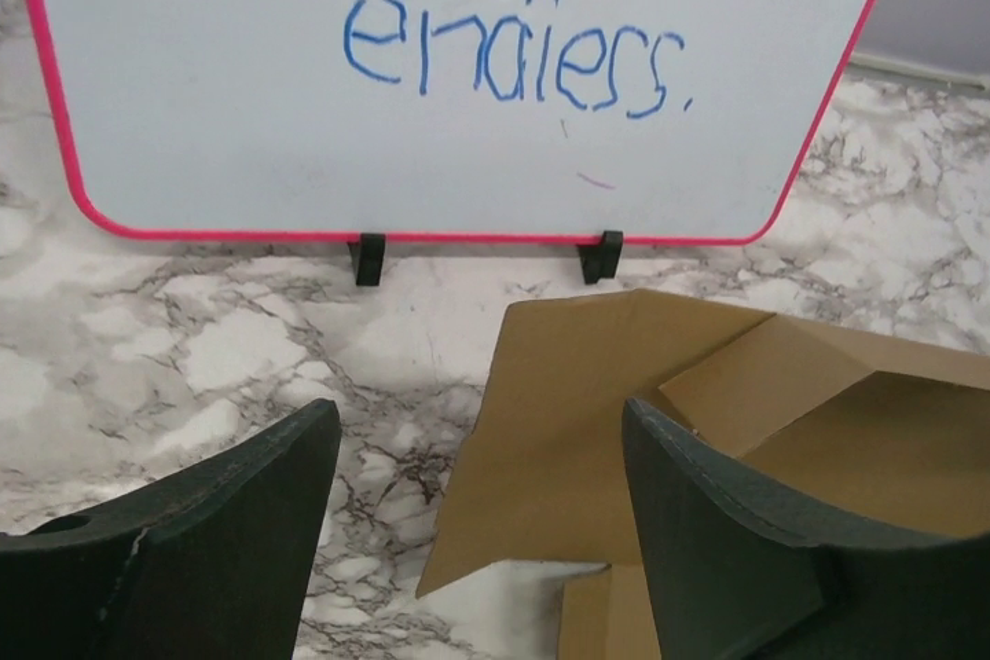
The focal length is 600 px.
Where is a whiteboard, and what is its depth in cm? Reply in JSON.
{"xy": [414, 120], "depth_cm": 29.7}
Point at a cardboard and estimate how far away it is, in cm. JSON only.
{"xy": [888, 422], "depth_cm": 30.5}
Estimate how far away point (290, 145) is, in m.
0.283
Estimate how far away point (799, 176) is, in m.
0.515
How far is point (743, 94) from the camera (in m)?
0.354
